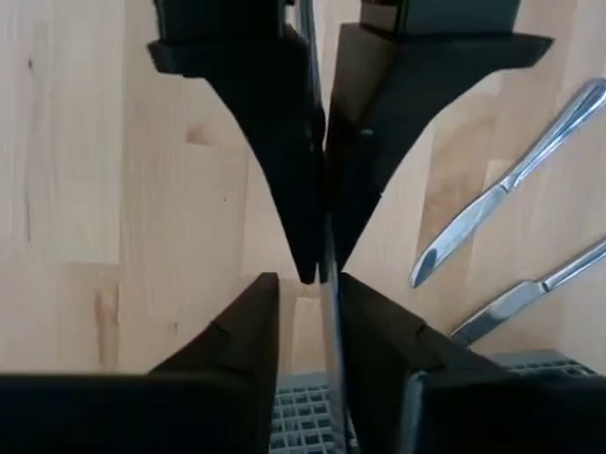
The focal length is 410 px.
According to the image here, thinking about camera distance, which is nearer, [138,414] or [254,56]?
[138,414]

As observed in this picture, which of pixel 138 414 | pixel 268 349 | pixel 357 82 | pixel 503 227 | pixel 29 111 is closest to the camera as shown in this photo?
pixel 138 414

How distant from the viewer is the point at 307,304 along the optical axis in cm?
33.6

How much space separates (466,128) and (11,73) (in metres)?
0.335

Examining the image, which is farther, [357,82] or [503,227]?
[503,227]

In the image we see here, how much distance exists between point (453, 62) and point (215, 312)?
11.13 inches

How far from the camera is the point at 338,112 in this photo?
4.18 inches

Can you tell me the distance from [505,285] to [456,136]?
5.26 inches

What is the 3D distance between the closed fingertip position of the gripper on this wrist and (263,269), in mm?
218

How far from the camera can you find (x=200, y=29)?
0.240 feet

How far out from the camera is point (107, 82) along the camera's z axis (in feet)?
0.919

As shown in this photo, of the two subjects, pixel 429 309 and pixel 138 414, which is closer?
pixel 138 414

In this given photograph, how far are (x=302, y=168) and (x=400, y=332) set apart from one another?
0.043m

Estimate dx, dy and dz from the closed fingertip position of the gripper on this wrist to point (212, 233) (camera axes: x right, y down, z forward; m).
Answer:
(-0.071, -0.013, 0.203)

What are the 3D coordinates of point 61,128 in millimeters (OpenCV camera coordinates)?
(-174, -71, 280)

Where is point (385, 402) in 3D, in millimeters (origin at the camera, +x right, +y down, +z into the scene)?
(14, 31, 75)

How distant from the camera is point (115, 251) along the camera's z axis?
303mm

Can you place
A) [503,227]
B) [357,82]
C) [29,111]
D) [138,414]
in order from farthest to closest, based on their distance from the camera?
[503,227], [29,111], [357,82], [138,414]

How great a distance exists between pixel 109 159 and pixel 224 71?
250 mm

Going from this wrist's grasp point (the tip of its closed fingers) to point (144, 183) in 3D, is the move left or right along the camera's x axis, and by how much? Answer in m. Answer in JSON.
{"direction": "left", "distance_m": 0.119}

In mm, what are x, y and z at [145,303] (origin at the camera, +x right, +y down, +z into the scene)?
(-124, 60, 314)

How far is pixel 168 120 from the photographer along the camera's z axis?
0.292m

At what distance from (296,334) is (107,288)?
0.154m

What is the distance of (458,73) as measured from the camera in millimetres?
81

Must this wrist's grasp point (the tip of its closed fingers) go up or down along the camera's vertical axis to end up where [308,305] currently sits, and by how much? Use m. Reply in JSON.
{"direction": "down", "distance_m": 0.046}

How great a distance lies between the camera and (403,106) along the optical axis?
0.288 feet

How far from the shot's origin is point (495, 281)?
1.177ft
